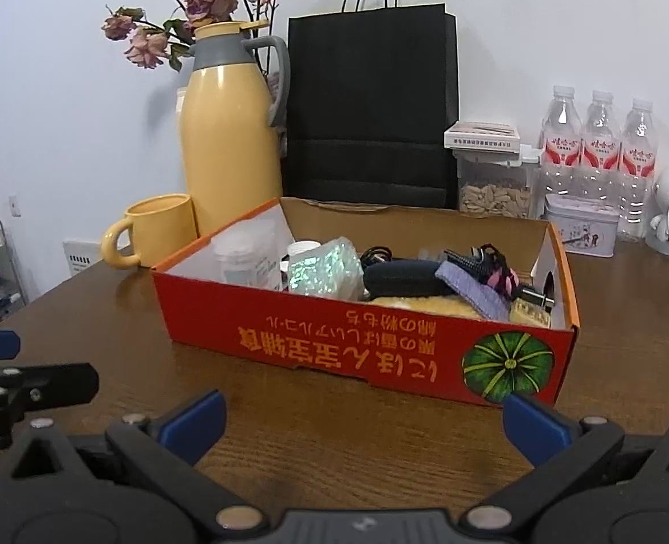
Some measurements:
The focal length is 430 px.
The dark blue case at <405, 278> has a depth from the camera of 11.8 in.
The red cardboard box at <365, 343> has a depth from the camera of 11.0 in.
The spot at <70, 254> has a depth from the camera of 47.7 in.
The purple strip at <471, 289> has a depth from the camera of 10.9 in.
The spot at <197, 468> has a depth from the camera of 9.2 in.
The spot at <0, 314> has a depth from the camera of 55.7 in.
